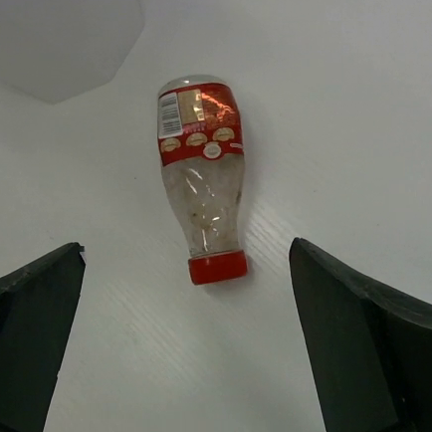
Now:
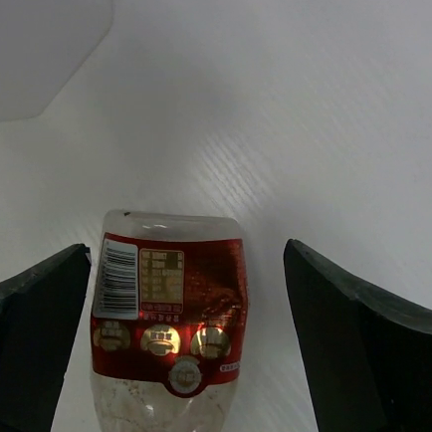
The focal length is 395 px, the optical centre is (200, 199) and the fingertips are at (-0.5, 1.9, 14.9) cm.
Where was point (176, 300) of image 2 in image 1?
[201, 119]
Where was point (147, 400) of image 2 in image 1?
[193, 166]
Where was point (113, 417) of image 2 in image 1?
[177, 184]
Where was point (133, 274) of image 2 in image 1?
[176, 108]
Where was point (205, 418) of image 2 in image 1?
[227, 171]
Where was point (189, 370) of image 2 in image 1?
[214, 147]
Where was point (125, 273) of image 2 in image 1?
[172, 109]
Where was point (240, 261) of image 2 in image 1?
[231, 95]
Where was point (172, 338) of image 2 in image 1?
[202, 137]
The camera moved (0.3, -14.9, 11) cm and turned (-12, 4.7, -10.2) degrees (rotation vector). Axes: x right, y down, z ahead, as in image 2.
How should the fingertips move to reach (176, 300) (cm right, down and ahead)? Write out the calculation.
Same point in image 1: (201, 119)
Lens distortion: small
With the camera's turn undone = (201, 119) rotated by (12, -4.7, 10.2) degrees = (190, 26)
Parallax in y = 26 - 300 = -274 px
Pixels from centre = 26 - 199 = -173 px
Depth = (focal length * move down - pixels from centre * move ahead) / parallax = (395 * (-14.9) - (-173) * 11) / (-274) = (-5885.5 - (-1903)) / (-274) = -3982.5 / (-274) = 14.5 cm
Right of the camera = (x - centre x) * depth / focal length = (176 - 200) * 14.5 / 395 = -0.9 cm
Down from the camera = (y - centre y) * depth / focal length = (300 - 199) * 14.5 / 395 = 3.7 cm
Offset = (right, down, depth) - fingertips = (-0.9, 3.7, 14.5) - (-0.5, 1.9, 14.9) = (-0.4, 1.8, -0.4) cm
Between the fingers? yes
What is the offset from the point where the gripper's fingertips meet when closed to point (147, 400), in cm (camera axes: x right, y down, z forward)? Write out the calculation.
Same point in image 1: (193, 166)
Lens distortion: small
With the camera's turn undone = (193, 166) rotated by (12, -4.7, 10.2) degrees = (173, 76)
Parallax in y = 76 - 400 = -324 px
Pixels from centre = 76 - 199 = -123 px
Depth = (focal length * move down - pixels from centre * move ahead) / parallax = (395 * (-14.9) - (-123) * 11) / (-324) = (-5885.5 - (-1353)) / (-324) = -4532.5 / (-324) = 14.0 cm
Right of the camera = (x - centre x) * depth / focal length = (147 - 200) * 14.0 / 395 = -1.9 cm
Down from the camera = (y - centre y) * depth / focal length = (400 - 199) * 14.0 / 395 = 7.1 cm
Offset = (right, down, depth) - fingertips = (-1.9, 7.1, 14.0) - (-0.5, 1.9, 14.9) = (-1.4, 5.2, -0.9) cm
Between the fingers? no
